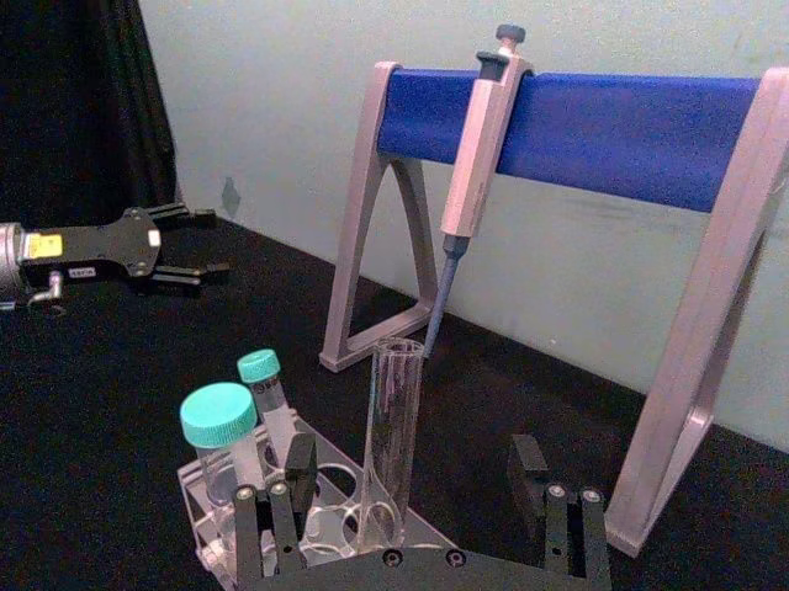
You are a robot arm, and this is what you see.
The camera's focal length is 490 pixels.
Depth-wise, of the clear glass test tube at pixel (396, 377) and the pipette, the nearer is the clear glass test tube.
